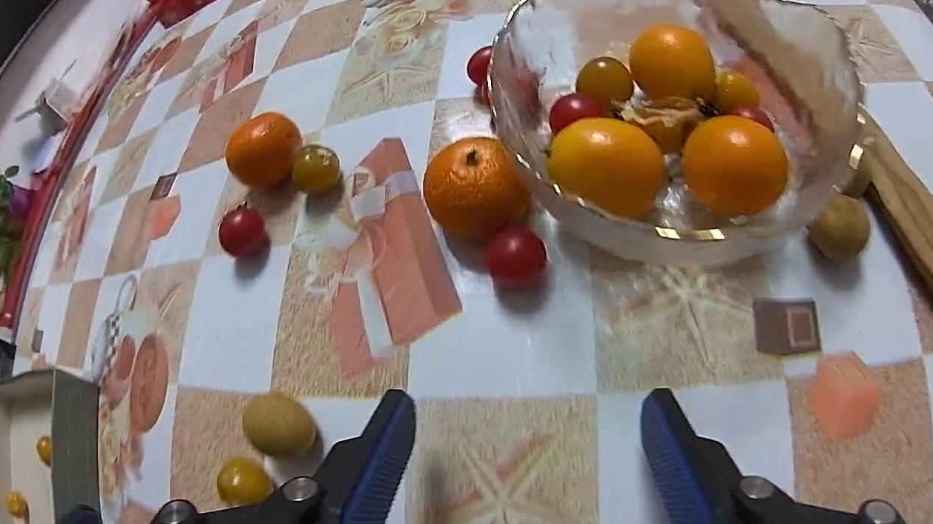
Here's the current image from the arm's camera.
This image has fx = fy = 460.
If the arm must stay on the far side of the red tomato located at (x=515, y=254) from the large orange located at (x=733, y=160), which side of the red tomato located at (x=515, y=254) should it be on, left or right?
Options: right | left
left

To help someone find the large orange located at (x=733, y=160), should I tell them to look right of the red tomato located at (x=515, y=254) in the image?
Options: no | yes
yes

